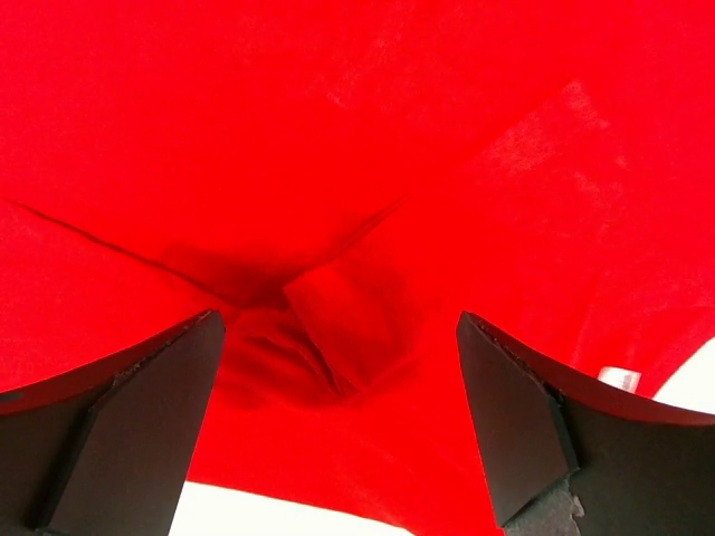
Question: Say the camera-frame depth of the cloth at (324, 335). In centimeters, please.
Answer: roughly 20.1 centimetres

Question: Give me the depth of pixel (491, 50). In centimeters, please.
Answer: roughly 18.2 centimetres

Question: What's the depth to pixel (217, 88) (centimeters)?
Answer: roughly 17.5 centimetres

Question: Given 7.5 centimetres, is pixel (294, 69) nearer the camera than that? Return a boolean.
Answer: false

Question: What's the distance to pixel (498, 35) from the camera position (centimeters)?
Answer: roughly 18.0 centimetres

